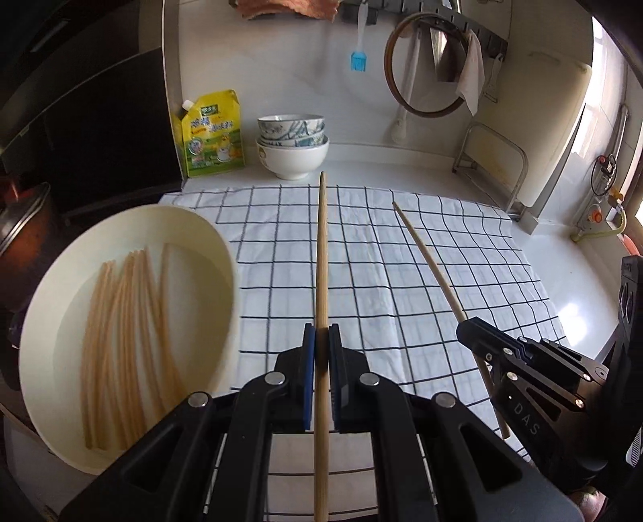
Between the spot at pixel (441,335) and the spot at pixel (256,402), which is further from where the shot was taken? -> The spot at pixel (441,335), it's more distant.
Which is nearer to us in this shot, the spot at pixel (157,222) or the spot at pixel (213,178)? -> The spot at pixel (157,222) is nearer.
Does the spot at pixel (480,266) fall at a range of less than 200mm from the camera? Answer yes or no. -> no
Could you estimate how far the spot at pixel (464,215) is from the camera? -> About 390mm.
What distance separates the spot at pixel (154,386) from the camera? -> Somewhere near 160mm.
